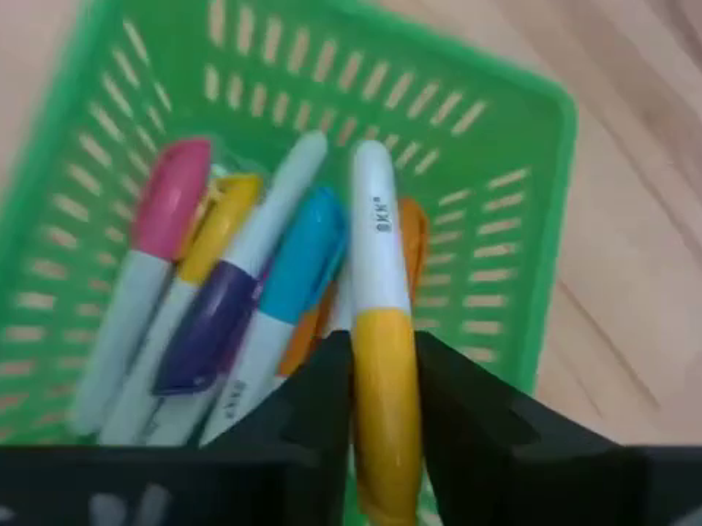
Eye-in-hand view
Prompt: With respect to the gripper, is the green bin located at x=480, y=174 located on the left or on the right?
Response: right

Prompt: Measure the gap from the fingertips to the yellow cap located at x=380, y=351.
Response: 0.019 metres

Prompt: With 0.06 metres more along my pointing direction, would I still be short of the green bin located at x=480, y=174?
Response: no

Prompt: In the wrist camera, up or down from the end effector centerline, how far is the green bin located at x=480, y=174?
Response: up: 0.032 metres

